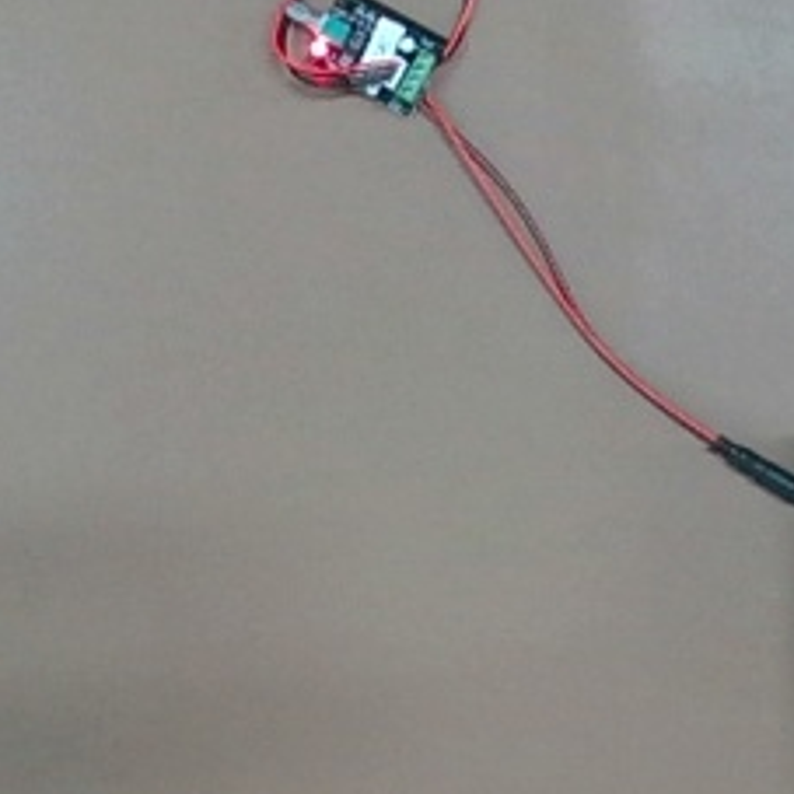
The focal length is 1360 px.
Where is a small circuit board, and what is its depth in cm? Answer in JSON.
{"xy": [383, 47], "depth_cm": 55.1}
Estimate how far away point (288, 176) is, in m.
0.571
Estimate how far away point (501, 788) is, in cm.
60.2
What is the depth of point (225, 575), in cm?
59.5
